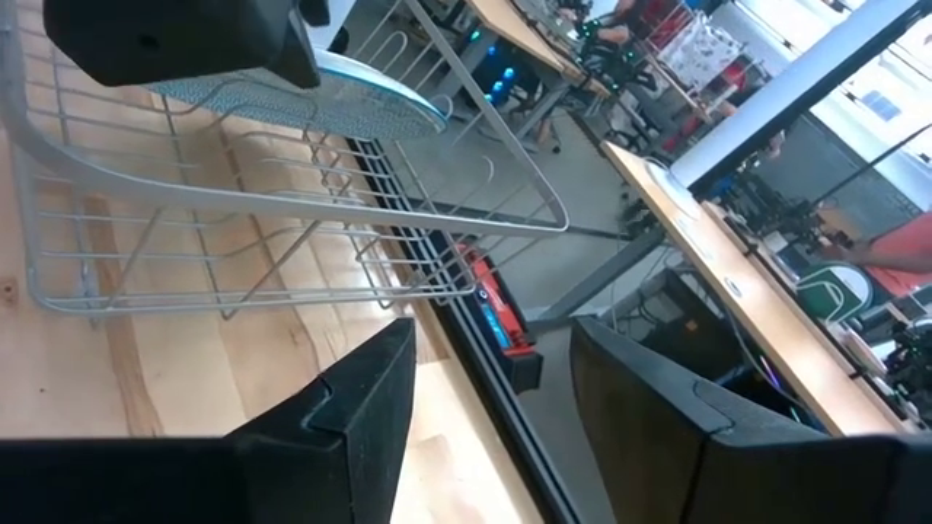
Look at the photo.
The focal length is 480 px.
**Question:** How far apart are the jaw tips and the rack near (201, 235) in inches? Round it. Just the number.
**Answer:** 11

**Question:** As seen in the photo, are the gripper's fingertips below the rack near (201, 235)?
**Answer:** yes

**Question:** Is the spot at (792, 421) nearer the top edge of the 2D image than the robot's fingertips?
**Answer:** no

